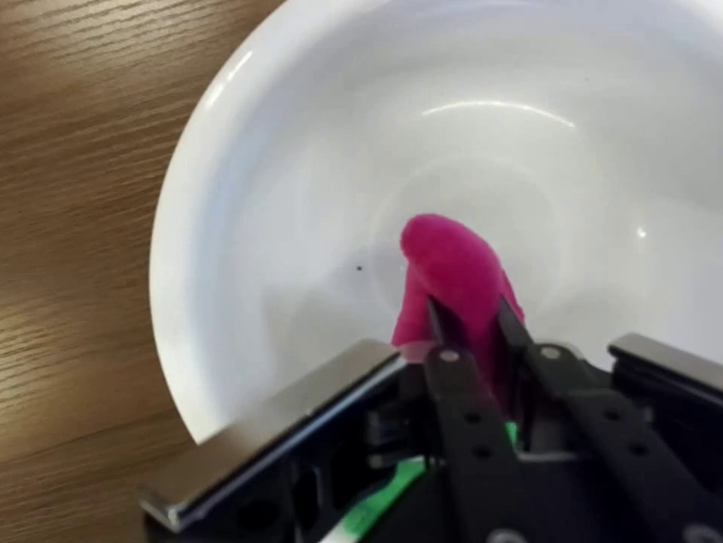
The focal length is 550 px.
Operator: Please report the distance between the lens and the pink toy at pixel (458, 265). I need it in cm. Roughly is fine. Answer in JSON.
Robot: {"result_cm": 16}
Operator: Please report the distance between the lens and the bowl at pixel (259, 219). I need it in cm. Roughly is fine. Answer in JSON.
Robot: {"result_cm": 19}
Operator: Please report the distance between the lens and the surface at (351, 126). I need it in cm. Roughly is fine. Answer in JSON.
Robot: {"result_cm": 20}
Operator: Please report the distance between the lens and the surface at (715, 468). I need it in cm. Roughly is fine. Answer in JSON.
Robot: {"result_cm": 11}
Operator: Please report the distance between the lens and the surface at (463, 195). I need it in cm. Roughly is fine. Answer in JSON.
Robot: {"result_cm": 22}
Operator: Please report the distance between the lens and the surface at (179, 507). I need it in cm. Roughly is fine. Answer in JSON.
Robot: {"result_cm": 8}
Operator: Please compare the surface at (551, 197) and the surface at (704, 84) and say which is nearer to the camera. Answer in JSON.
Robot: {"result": "surface at (704, 84)"}
